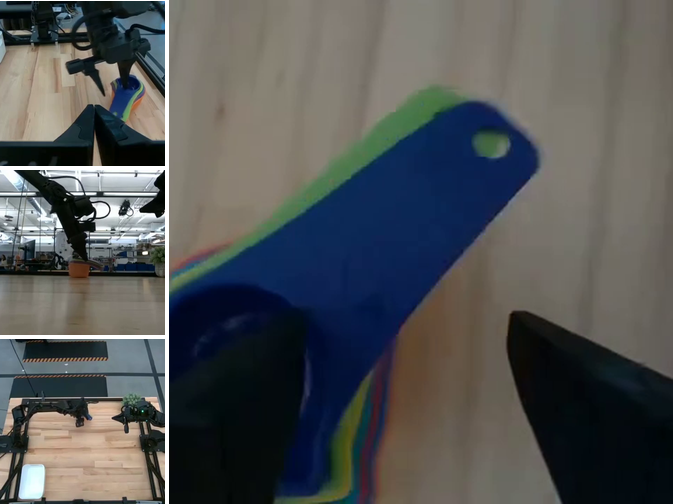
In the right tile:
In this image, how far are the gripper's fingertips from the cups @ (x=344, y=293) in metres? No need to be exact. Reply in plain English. The distance separating the cups @ (x=344, y=293) from the fingertips is 0.02 m.
